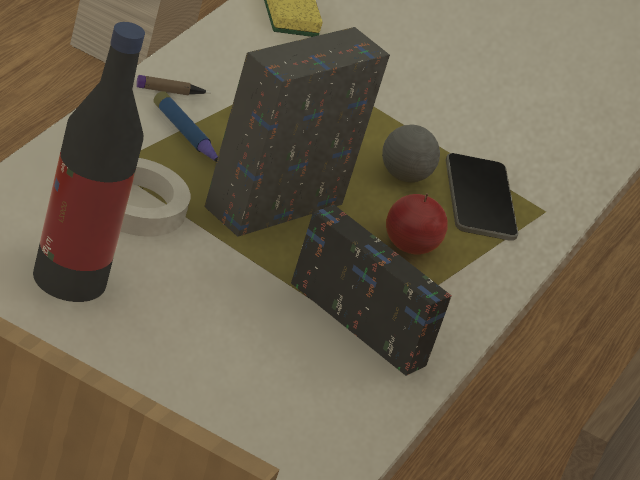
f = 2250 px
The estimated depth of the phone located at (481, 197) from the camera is 261 centimetres.
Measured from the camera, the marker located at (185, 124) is 256 centimetres away.
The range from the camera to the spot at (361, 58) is 240 centimetres.
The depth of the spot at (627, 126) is 285 centimetres.
